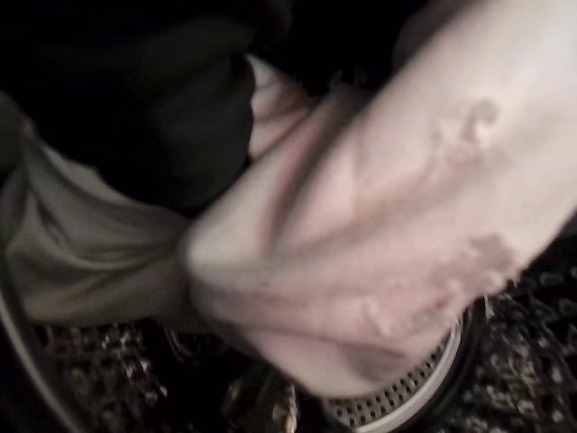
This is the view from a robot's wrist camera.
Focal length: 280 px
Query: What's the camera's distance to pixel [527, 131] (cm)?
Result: I'd say 6.8 cm.
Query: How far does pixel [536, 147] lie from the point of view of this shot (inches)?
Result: Depth: 2.7 in.
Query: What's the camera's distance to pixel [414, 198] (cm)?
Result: Approximately 7.3 cm.
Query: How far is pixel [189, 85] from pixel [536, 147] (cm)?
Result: roughly 8.4 cm
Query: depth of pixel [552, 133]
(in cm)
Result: About 6.8 cm from the camera.
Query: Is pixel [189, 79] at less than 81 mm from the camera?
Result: yes
